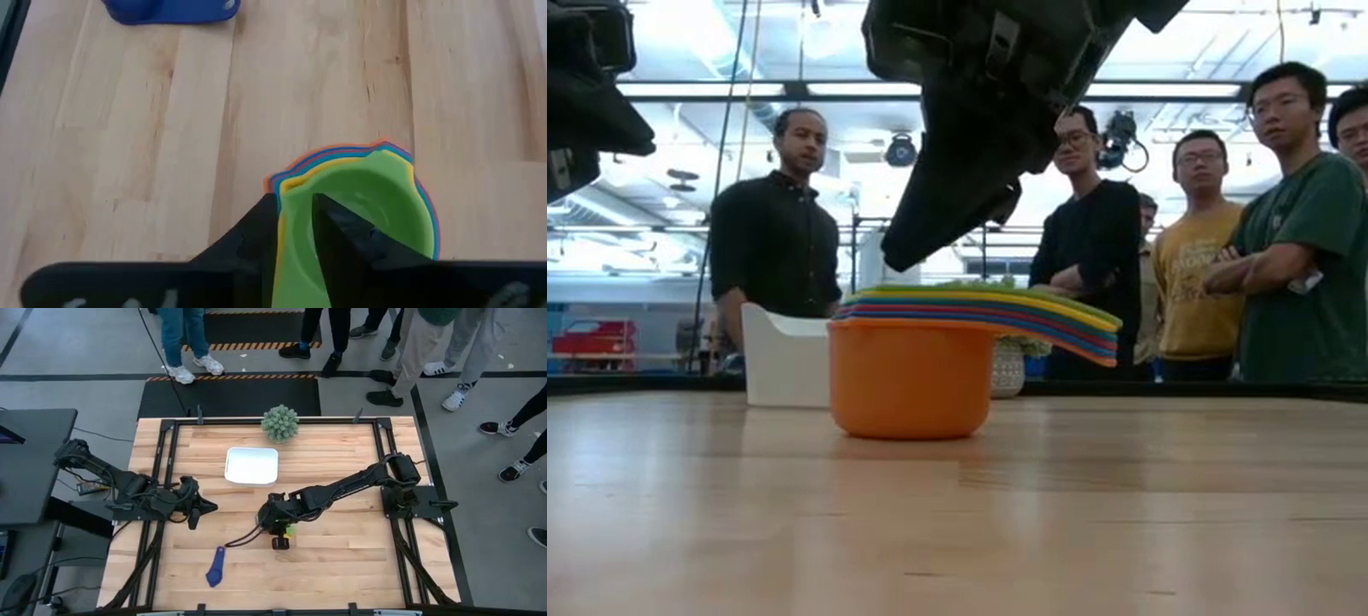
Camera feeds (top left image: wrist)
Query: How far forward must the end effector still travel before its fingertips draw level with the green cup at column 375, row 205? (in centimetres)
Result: 1.6 centimetres
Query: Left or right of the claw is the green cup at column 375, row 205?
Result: right
